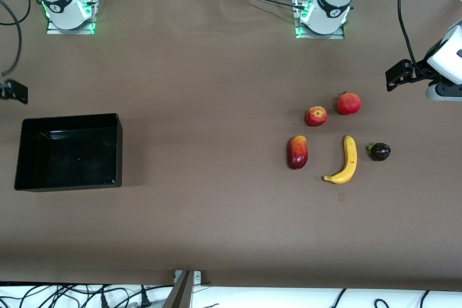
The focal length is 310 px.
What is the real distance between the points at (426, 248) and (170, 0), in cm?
130.1
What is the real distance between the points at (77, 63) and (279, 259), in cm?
102.8
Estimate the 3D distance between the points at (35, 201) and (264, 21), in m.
1.108
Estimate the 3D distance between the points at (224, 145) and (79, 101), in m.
0.568
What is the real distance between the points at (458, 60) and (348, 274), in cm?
73.1
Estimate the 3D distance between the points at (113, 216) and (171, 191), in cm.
21.0
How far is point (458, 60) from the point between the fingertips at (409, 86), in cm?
21.5
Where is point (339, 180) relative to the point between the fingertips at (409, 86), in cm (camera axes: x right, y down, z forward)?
0.5, 25.9, 34.2
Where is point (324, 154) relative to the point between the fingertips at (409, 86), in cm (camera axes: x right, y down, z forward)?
-2.5, 17.2, 39.6
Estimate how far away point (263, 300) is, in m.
0.949
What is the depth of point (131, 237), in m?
1.005
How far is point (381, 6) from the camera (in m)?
1.301
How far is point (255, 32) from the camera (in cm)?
126.0
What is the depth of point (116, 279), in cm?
96.2
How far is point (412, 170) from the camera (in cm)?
107.3
